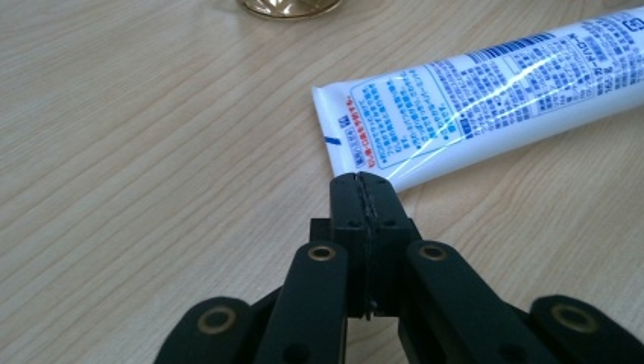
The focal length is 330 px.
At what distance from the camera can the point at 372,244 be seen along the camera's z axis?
7.6 cm

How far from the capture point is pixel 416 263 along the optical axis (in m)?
0.068

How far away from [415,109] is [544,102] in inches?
1.79

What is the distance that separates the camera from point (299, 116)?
0.152m

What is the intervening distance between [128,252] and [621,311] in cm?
17.8

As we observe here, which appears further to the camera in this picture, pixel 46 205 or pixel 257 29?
pixel 257 29

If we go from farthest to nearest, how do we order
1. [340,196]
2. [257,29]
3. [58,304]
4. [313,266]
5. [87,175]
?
[257,29] > [87,175] > [58,304] > [340,196] > [313,266]

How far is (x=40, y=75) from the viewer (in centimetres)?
16.7

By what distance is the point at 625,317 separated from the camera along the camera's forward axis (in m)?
0.111

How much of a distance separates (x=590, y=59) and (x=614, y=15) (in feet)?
0.077

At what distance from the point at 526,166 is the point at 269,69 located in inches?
4.94

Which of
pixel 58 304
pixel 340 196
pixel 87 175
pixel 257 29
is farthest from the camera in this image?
pixel 257 29

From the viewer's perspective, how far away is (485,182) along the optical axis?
13.4 centimetres

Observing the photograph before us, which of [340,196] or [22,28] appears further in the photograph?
[22,28]

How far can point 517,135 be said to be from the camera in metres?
0.123

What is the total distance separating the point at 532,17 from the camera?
177mm

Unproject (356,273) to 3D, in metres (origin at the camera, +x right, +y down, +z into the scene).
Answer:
(0.008, 0.021, 0.077)

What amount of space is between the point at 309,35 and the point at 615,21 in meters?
0.129

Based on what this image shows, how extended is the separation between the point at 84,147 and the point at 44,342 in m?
0.079

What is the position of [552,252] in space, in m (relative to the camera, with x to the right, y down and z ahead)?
(0.085, 0.026, 0.121)

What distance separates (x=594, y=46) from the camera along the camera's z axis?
120mm

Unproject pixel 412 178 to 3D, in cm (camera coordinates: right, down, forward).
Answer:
(3.4, -0.2, 12.5)

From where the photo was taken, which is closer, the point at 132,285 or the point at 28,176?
the point at 132,285
